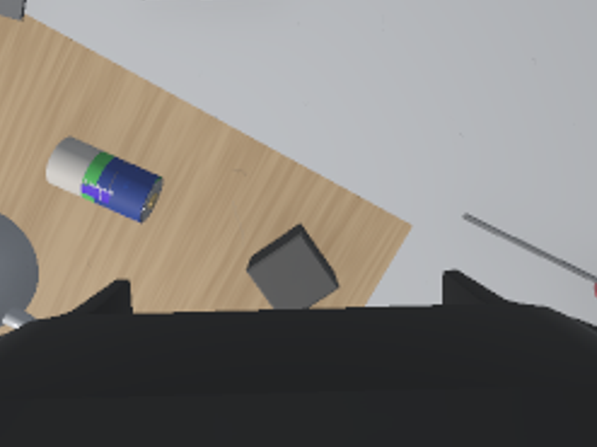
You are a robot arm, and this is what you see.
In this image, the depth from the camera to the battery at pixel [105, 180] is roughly 8.7 inches.
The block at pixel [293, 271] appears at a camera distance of 8.8 inches.
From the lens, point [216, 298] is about 10.2 inches away.
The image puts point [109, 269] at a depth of 10.0 inches.
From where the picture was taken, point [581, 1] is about 9.4 inches away.
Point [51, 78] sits 9.4 inches from the camera.
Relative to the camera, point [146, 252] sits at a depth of 10.0 inches.
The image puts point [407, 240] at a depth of 10.0 inches.
